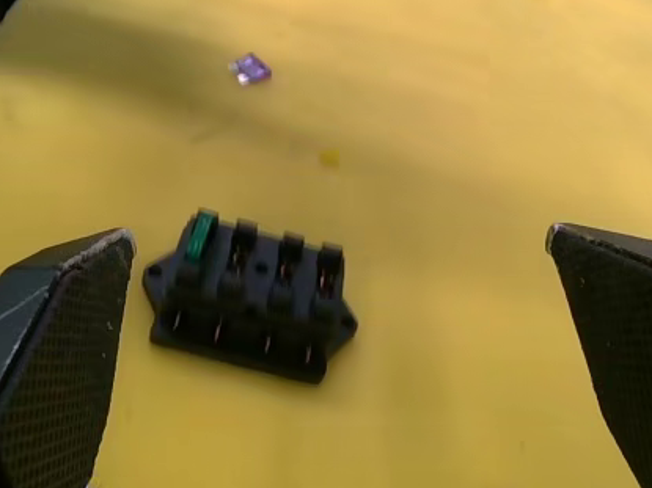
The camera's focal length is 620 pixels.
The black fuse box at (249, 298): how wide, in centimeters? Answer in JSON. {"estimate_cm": 4.7}
